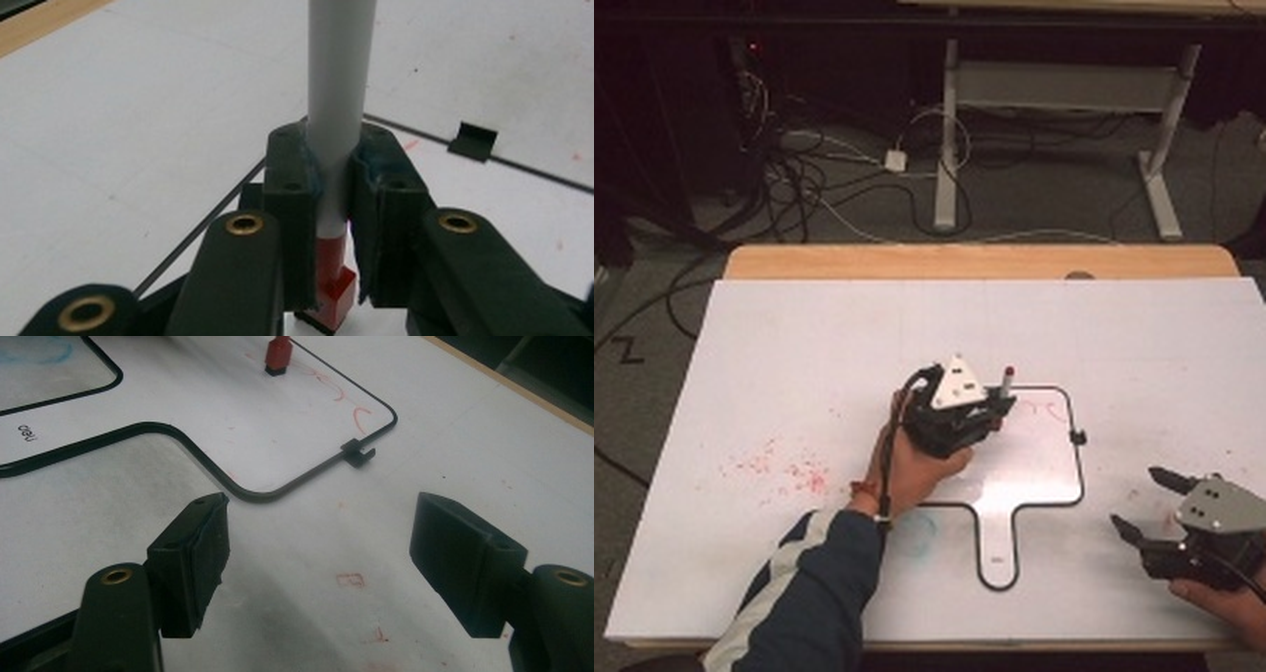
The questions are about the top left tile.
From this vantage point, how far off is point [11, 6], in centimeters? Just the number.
145.4

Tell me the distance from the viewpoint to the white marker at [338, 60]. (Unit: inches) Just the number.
3.4

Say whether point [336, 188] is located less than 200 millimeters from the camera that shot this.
yes

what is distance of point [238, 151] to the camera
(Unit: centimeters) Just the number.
19.7

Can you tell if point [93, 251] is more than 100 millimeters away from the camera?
yes

